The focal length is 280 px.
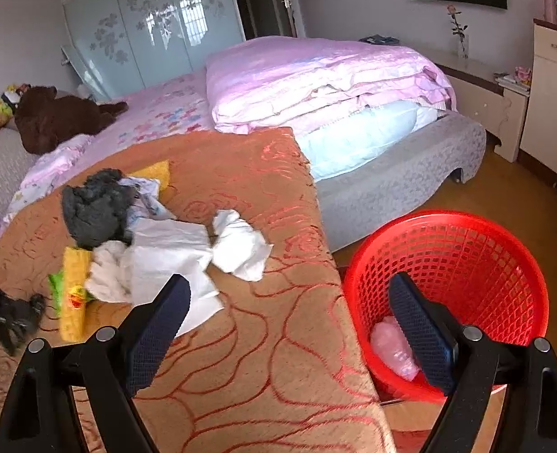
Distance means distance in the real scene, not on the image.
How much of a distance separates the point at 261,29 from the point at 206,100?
3388 millimetres

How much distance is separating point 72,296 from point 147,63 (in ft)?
12.395

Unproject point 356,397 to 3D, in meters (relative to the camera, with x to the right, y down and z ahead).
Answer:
(0.042, 0.096, 0.129)

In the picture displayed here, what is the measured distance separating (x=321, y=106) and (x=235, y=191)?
0.582 metres

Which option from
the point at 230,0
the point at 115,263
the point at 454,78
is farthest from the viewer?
the point at 230,0

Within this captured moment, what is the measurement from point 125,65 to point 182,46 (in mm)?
808

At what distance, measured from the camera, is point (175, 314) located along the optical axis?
0.098 meters

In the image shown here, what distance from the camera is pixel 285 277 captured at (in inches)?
7.92

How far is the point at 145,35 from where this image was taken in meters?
2.618

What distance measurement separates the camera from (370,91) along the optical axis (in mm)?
769

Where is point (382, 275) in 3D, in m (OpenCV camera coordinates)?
(0.119, 0.058, 0.300)

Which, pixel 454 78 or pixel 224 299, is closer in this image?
pixel 224 299

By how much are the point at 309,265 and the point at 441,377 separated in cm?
14.5

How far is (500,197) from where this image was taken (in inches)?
36.53

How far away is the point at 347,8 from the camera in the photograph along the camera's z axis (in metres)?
2.330

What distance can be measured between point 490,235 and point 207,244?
28.9cm

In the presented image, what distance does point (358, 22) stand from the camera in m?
2.295

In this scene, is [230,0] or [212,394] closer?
[212,394]

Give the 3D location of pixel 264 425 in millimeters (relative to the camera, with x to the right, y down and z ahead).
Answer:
(-9, 113, 127)

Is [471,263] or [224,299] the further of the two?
[471,263]

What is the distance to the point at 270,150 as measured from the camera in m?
0.349

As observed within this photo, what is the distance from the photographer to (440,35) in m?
1.459

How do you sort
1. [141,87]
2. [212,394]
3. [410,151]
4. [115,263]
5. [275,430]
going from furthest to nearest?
[141,87] → [410,151] → [115,263] → [212,394] → [275,430]
